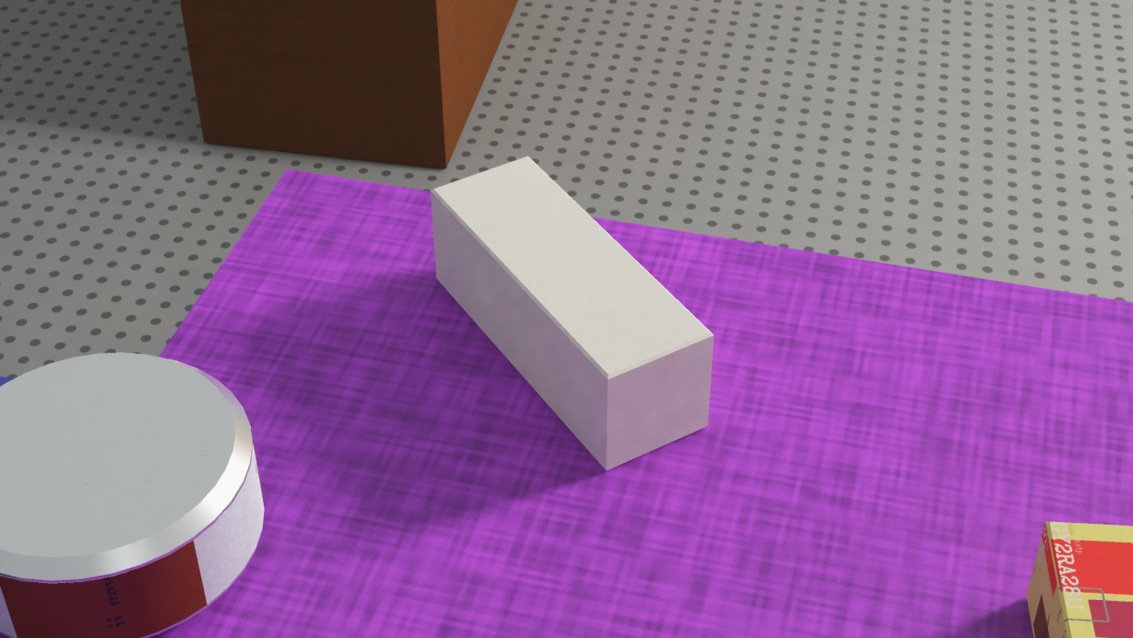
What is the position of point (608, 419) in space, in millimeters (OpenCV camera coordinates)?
(12, 28, 479)

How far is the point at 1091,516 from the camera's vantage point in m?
0.478

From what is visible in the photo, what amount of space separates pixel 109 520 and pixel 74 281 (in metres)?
1.243

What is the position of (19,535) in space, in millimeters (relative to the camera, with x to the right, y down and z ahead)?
(-138, 54, 428)

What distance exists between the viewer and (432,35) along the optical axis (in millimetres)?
1652

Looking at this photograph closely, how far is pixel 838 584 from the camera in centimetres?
46.0

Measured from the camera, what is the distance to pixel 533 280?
501 millimetres

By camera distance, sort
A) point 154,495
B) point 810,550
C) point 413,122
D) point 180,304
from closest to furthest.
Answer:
point 154,495, point 810,550, point 180,304, point 413,122

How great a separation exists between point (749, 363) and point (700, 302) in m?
0.033

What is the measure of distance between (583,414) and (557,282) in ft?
0.131

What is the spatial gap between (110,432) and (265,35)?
1284mm

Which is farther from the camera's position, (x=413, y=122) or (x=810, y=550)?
(x=413, y=122)

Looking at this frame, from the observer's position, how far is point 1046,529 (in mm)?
436

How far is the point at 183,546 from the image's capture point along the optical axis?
16.98 inches

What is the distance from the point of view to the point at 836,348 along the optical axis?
0.534m

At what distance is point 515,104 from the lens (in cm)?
185.1

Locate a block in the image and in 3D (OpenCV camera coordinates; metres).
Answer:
(572, 311), at (0.002, -0.002, 0.491)

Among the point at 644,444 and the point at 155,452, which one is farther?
the point at 644,444
